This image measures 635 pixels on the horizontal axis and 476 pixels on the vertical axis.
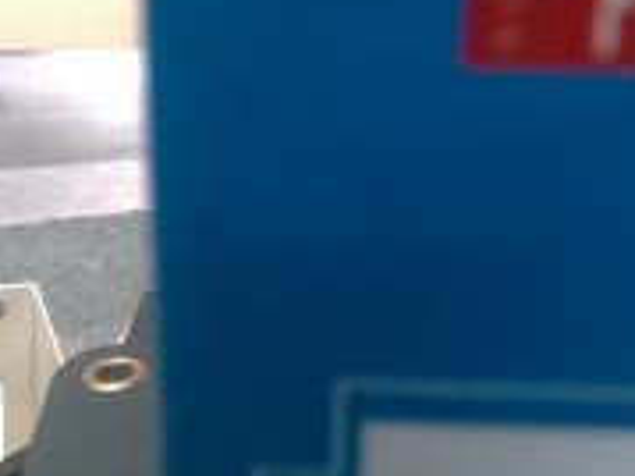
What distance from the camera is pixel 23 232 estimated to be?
146.7 centimetres

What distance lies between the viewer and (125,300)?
1378 mm

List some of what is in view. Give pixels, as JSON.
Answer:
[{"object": "blue cover", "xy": [608, 222]}]

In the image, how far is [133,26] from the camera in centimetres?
141.6

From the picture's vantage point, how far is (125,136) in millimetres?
1809

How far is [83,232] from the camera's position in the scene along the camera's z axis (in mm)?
1502

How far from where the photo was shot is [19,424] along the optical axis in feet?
0.823
